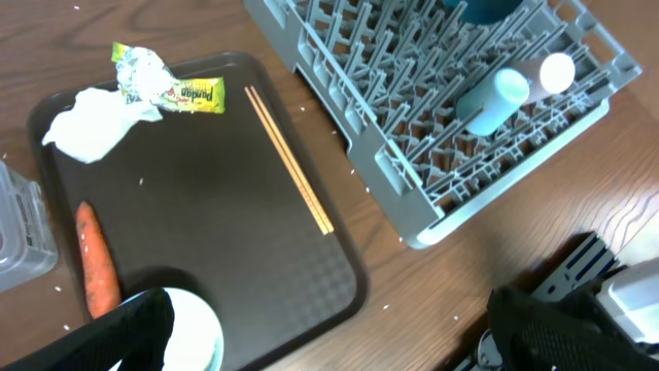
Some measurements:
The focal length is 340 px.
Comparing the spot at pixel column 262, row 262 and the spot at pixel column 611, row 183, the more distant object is the spot at pixel column 611, row 183.
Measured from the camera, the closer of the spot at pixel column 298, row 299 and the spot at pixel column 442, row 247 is the spot at pixel column 298, row 299.
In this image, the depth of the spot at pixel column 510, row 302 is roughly 85 millimeters.
